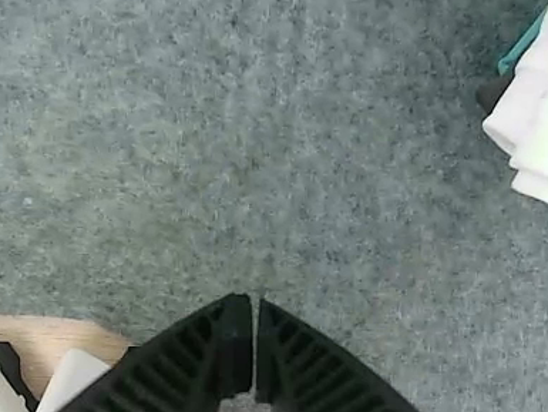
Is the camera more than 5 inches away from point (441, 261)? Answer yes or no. yes
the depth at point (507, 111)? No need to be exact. about 7 inches
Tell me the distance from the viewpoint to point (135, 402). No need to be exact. about 4 inches
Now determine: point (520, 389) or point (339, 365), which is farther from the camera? point (520, 389)
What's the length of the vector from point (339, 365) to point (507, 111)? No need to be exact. about 4 inches
